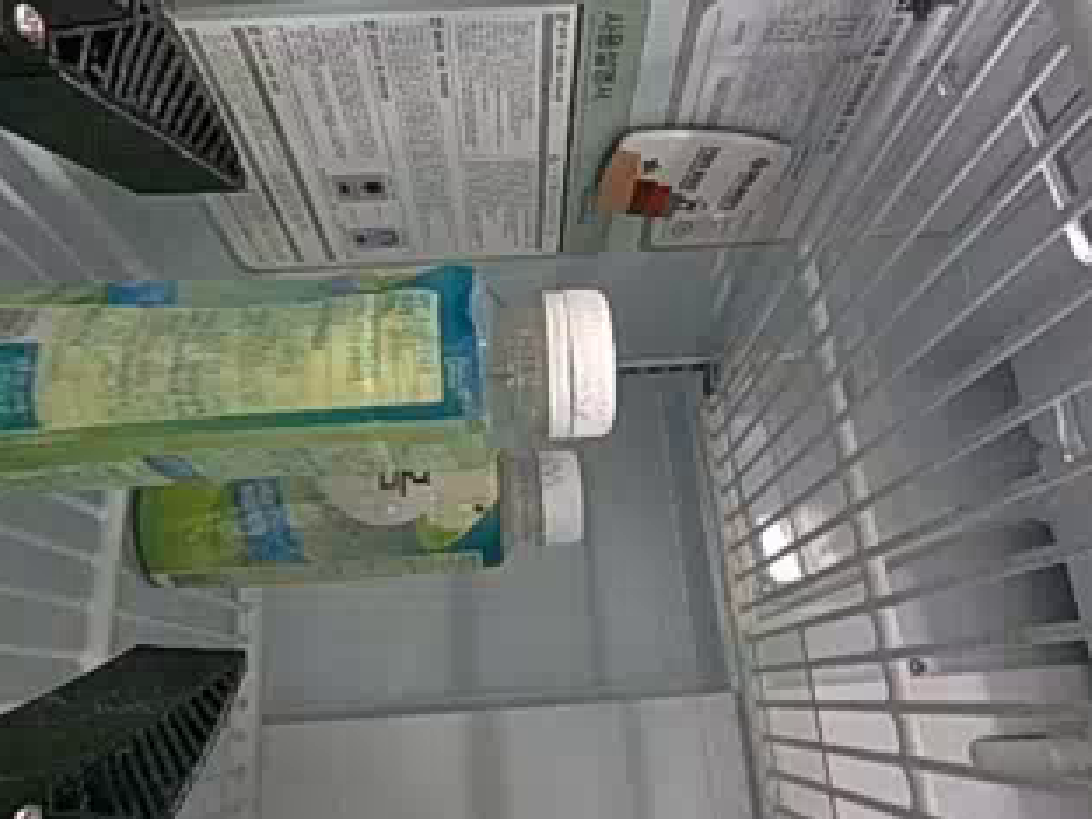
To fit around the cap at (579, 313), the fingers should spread 0.016 metres.
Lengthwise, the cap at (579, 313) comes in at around 0.038 metres.
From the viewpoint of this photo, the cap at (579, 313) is 0.196 metres away.
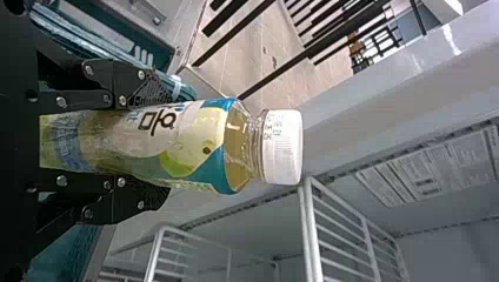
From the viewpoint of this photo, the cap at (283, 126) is 0.131 metres away.
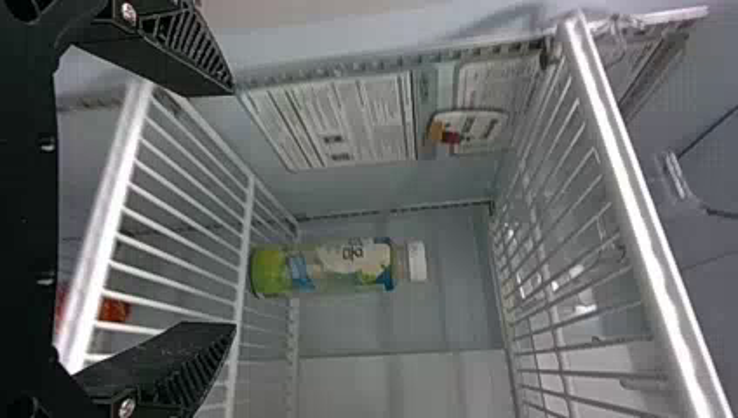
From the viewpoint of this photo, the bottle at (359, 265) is 0.365 metres away.
